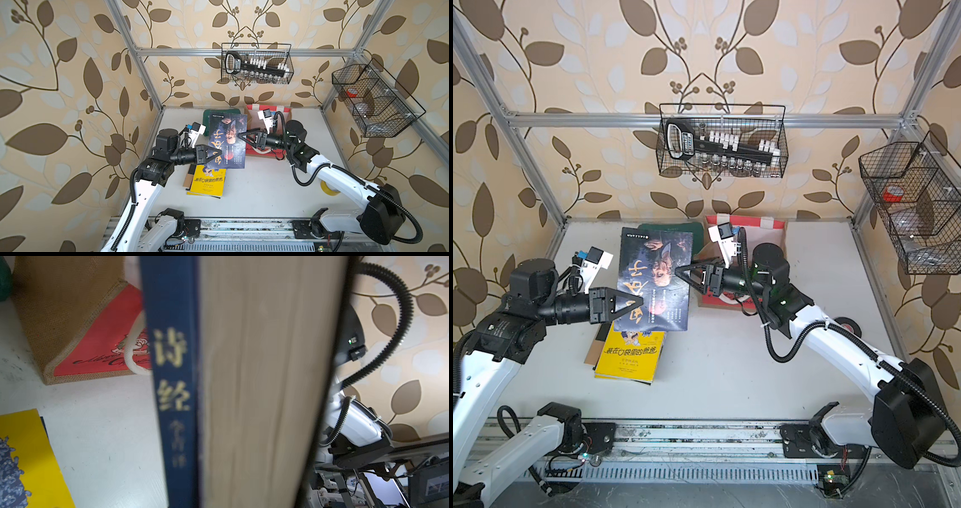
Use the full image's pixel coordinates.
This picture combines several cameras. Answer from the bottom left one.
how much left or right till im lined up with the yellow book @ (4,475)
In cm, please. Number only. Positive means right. -19
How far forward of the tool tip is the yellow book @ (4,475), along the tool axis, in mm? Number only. 57
